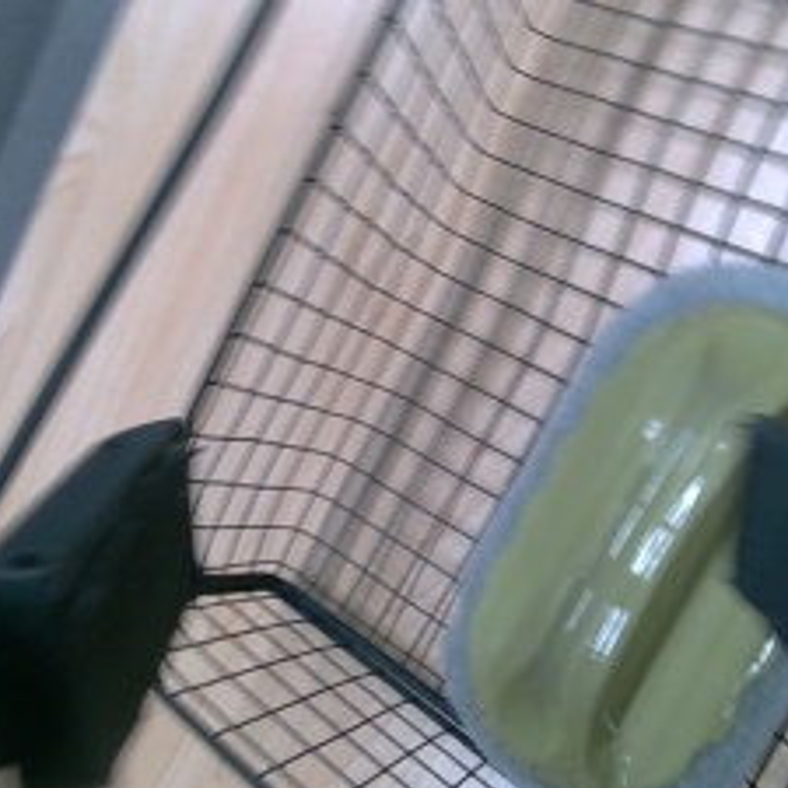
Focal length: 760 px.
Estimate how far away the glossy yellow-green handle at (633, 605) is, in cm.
16.3
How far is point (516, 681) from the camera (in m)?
0.17
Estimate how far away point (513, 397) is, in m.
0.22
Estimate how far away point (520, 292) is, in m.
0.23
